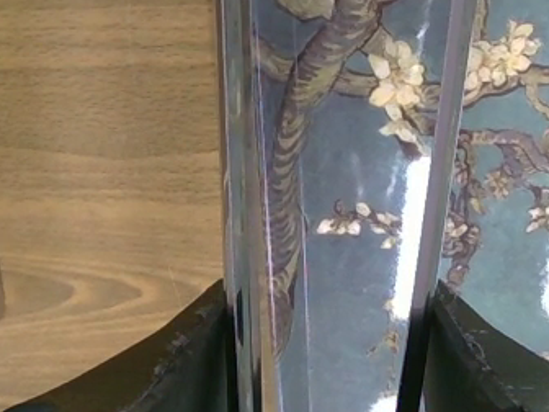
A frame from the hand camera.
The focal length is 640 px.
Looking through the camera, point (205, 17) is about 217 mm away.
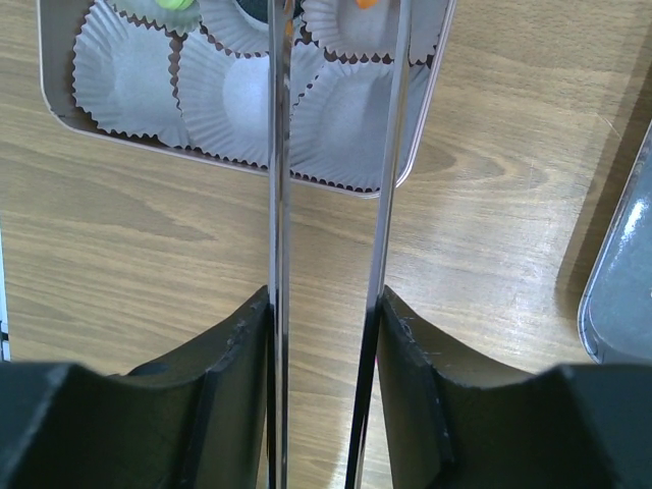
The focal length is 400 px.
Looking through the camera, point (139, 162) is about 258 mm away.
